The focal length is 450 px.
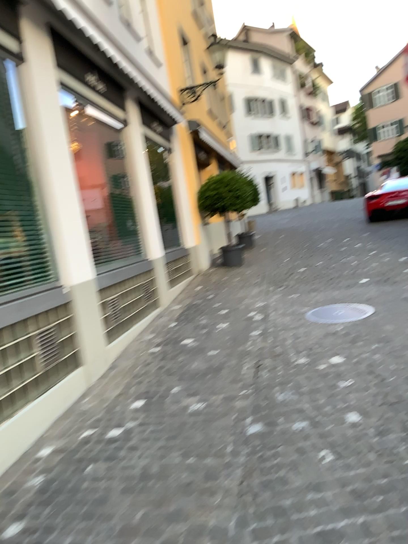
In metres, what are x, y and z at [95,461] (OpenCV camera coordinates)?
(-0.66, 1.20, 2.76)

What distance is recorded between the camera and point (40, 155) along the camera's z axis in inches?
154

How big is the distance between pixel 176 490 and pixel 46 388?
157 centimetres

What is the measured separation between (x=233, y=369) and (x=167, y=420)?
961mm

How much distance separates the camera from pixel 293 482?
7.52 ft

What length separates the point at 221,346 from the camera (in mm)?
4617

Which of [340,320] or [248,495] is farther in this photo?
[340,320]

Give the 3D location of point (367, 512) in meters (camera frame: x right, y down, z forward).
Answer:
(0.74, 1.10, 2.01)

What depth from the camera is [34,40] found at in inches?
157

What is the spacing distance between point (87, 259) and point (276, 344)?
6.64ft

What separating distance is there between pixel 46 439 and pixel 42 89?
9.60 feet

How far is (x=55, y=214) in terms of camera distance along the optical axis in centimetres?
395

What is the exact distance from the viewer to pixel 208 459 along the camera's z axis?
2.62m

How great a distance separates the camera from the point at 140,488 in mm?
2420

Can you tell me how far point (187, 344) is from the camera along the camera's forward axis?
190 inches

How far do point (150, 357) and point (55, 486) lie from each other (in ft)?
6.86

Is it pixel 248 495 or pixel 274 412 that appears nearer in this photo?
pixel 248 495

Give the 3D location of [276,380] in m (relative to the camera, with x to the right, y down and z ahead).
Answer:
(0.59, 0.92, 3.59)

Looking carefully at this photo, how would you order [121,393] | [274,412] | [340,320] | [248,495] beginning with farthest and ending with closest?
[340,320]
[121,393]
[274,412]
[248,495]

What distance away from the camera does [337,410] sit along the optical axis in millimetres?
2953

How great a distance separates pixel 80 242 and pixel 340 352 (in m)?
2.57

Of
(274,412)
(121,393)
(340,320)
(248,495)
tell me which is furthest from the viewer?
(340,320)
